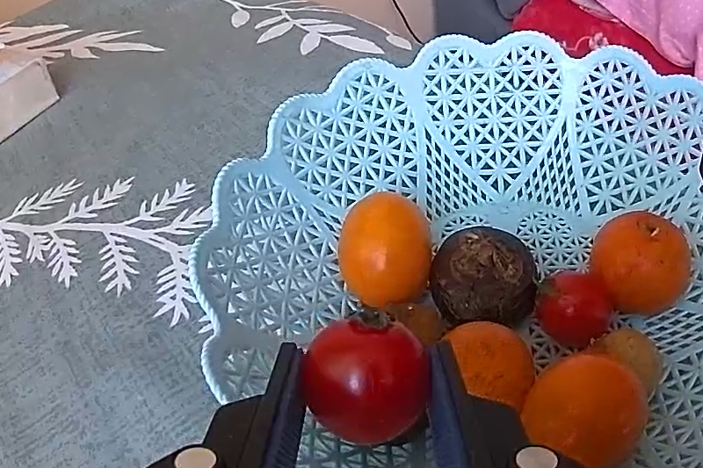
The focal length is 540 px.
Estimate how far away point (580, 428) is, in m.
0.119
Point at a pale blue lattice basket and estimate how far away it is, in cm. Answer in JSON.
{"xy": [525, 138], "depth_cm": 24.0}
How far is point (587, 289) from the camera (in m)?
0.170
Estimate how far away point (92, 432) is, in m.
0.174
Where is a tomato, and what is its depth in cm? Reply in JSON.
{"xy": [363, 368], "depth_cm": 10.7}
